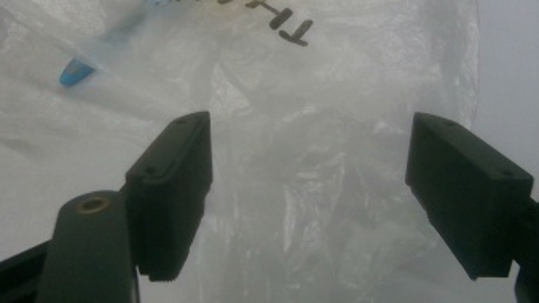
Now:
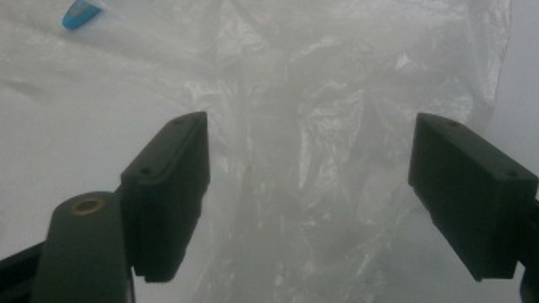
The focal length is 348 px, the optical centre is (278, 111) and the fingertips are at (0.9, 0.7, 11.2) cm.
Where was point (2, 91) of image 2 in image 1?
out of view
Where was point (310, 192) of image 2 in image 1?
[294, 255]
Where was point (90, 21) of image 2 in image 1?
[86, 78]
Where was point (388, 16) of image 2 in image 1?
[367, 78]
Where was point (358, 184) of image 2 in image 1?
[340, 246]
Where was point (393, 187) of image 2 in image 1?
[373, 249]
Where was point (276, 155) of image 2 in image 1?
[262, 221]
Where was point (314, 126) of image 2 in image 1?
[298, 190]
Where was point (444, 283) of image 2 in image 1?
out of view
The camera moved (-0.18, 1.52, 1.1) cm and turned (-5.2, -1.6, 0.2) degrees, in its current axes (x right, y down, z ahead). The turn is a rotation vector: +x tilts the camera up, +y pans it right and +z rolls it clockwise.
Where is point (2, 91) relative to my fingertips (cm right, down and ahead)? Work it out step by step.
Same point in image 1: out of view, so can't triangulate
Depth ≈ 19.3 cm
Right of the camera ≈ -15.5 cm
Down from the camera ≈ -1.1 cm
Offset = (right, down, depth) - fingertips = (-15.5, -1.1, 19.3) - (0.9, 0.7, 11.2) = (-16.4, -1.8, 8.1) cm
Between the fingers? no
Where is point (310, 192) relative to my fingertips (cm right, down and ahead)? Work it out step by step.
Same point in image 1: (294, 255)
Lens distortion: small
With the camera's turn undone = (294, 255) rotated by (5.2, 1.6, -0.2) degrees = (304, 219)
Parallax in y = 219 - 192 = 27 px
Pixels from centre = 219 - 111 = 108 px
Depth = (focal length * move down - pixels from centre * move ahead) / parallax = (348 * 1.52 - 108 * 1.1) / 27 = (528.96 - 118.8) / 27 = 410.16 / 27 = 15.2 cm
Right of the camera = (x - centre x) * depth / focal length = (310 - 278) * 15.2 / 348 = 1.4 cm
Down from the camera = (y - centre y) * depth / focal length = (192 - 111) * 15.2 / 348 = 3.5 cm
Offset = (right, down, depth) - fingertips = (1.4, 3.5, 15.2) - (0.9, 0.7, 11.2) = (0.5, 2.8, 4.0) cm
Between the fingers? no
